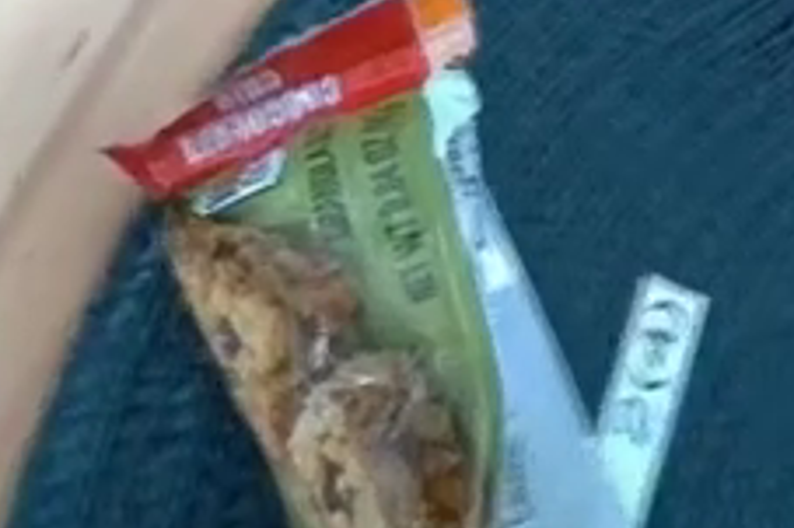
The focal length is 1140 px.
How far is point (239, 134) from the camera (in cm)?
12.3
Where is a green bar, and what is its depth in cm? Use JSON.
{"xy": [351, 396], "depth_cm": 11.7}
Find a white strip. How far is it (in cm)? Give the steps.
Pixel: (648, 372)
Edge pixels: (616, 491), (678, 283)
Apparent size = sqrt((678 - 616)**2 + (491 - 283)**2) = 217 px
Real size ~ 2.9 cm
Depth = focal length * real size / apparent size = 1140 * 2.9 / 217 = 15.2 cm
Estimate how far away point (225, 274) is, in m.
0.122
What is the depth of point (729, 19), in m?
0.157
